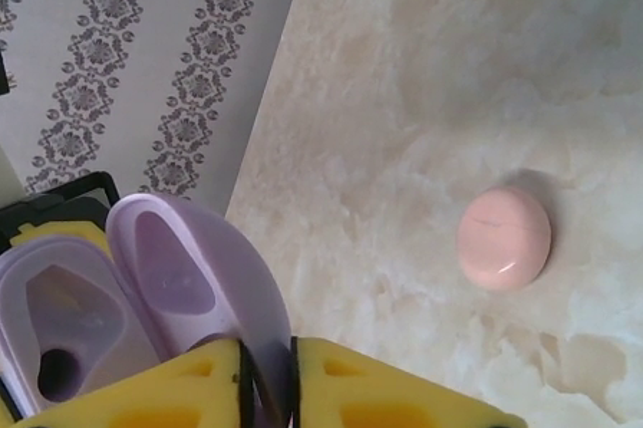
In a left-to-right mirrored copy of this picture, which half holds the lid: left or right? right
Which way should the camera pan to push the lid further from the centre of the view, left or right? right
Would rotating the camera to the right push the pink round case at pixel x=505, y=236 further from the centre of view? no
